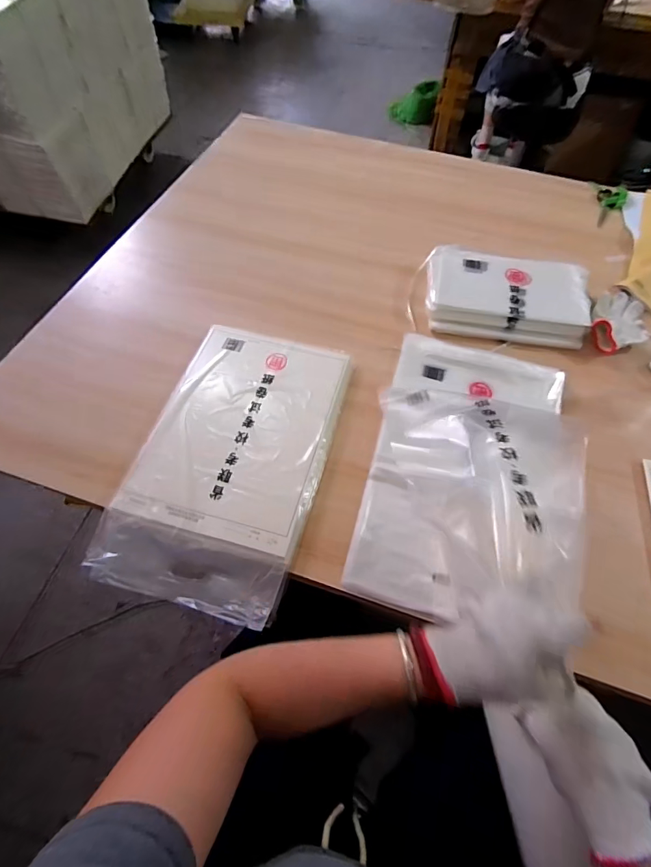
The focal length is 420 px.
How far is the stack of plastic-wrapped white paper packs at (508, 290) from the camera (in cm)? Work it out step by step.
Edges: (426, 287), (590, 309)
True size ≈ 33.7 cm
Apparent size = sqrt((590 - 426)^2 + (309 - 287)^2) = 165 px
Distance from the camera = focal length * true size / apparent size = 420 * 33.7 / 165 = 85.8 cm
